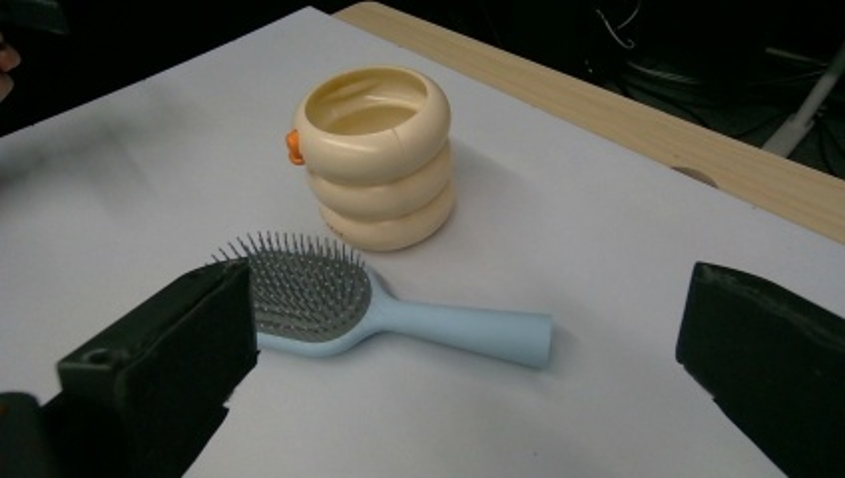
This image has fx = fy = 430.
Prompt: Turn this picture upside down. Is the hairbrush at <323, 303> then on the left or right of the handle at <509, 335>?
Response: right

Prompt: If this photo were rotated 180 degrees, which side would the small orange knob at <291, 138> be on, left or right?
Response: right

Prompt: If the photo is rotated 180 degrees, on which side of the hairbrush at <323, 303> does the handle at <509, 335> appear, left or right?
Response: left

Prompt: Does a band rising from the image's bottom edge touch the small orange knob at <291, 138> before it touches the hairbrush at <323, 303>?
Response: no

